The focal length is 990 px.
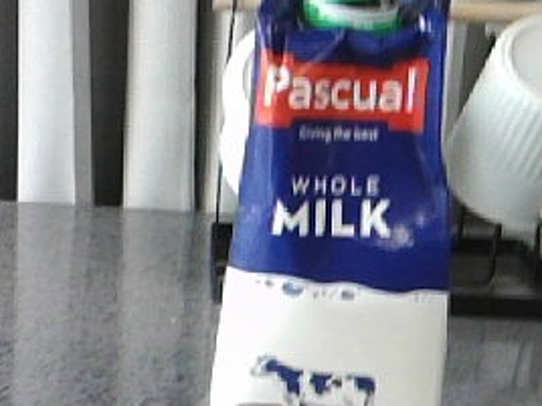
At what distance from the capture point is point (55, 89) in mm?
765

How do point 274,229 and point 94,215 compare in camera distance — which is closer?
point 274,229

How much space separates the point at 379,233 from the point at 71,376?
23.7 cm

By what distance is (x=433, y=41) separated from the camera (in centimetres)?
28.6

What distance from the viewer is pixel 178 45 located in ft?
2.485

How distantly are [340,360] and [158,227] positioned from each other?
453mm

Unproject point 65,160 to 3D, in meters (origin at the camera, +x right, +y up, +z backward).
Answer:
(-0.163, 0.034, -0.782)

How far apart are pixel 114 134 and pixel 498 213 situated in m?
0.333

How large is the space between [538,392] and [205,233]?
11.92 inches

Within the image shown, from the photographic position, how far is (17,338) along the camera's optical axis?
518 millimetres

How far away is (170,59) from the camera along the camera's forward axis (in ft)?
2.491

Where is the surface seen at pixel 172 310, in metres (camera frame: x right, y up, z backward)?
(-0.058, -0.063, -0.579)

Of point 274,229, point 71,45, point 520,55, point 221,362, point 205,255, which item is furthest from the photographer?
point 71,45

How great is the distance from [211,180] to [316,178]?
0.512 meters

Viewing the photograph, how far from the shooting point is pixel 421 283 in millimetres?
298

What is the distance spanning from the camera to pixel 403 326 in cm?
29.9

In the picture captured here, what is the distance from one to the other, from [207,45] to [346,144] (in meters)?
0.490

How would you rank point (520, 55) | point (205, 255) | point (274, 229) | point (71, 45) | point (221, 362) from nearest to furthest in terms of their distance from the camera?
point (274, 229)
point (221, 362)
point (520, 55)
point (205, 255)
point (71, 45)

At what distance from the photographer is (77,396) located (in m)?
0.458

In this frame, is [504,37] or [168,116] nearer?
[504,37]

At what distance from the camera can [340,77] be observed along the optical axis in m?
0.291

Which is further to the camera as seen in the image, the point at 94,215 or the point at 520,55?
the point at 94,215

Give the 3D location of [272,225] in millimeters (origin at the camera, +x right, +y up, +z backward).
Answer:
(0, -7, -291)
